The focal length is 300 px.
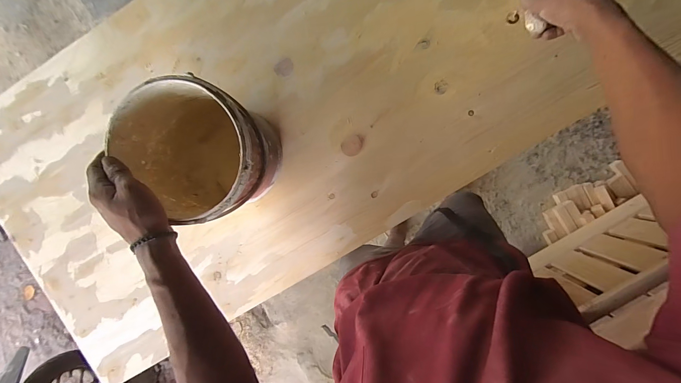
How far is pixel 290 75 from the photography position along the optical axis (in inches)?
21.73

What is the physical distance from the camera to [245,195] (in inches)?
17.08

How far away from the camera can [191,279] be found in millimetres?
384

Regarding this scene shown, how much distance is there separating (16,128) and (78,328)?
41.7 cm

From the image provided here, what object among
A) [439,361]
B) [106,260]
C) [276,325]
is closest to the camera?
[439,361]

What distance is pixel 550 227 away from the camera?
1313 millimetres

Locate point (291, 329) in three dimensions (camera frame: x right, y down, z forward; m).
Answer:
(-0.229, 0.655, 1.439)

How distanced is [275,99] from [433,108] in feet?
0.932

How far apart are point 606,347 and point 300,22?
1.933ft

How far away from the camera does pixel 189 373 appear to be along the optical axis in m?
0.337

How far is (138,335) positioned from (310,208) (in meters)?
0.427

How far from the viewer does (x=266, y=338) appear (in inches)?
60.58

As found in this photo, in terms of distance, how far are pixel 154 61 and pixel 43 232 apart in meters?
0.407

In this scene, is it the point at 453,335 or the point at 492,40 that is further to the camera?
the point at 492,40

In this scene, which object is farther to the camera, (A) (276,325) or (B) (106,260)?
(A) (276,325)

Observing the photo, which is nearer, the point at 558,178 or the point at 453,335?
the point at 453,335

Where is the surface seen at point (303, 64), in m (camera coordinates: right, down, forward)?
(-0.067, -0.230, 0.549)

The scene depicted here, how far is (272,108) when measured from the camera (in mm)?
550

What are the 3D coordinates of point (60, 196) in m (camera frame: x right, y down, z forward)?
(-0.541, 0.010, 0.588)

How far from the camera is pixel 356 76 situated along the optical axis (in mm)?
545

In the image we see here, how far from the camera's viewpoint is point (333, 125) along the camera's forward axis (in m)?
0.551

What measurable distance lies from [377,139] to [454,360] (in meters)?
0.380

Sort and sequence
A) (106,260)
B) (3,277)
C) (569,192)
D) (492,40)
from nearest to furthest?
1. (492,40)
2. (106,260)
3. (569,192)
4. (3,277)
